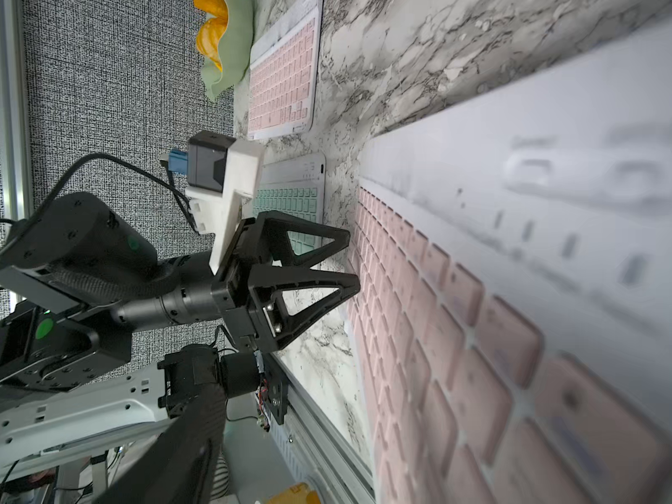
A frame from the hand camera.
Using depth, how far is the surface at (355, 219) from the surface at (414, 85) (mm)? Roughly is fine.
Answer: 111 millimeters.
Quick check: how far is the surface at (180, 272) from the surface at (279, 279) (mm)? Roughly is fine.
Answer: 86 millimeters.
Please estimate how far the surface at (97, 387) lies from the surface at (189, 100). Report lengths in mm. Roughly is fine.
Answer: 592 millimeters.
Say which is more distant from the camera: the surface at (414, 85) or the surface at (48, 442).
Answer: The surface at (48, 442).
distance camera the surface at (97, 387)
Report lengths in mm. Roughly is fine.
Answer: 348 millimeters.
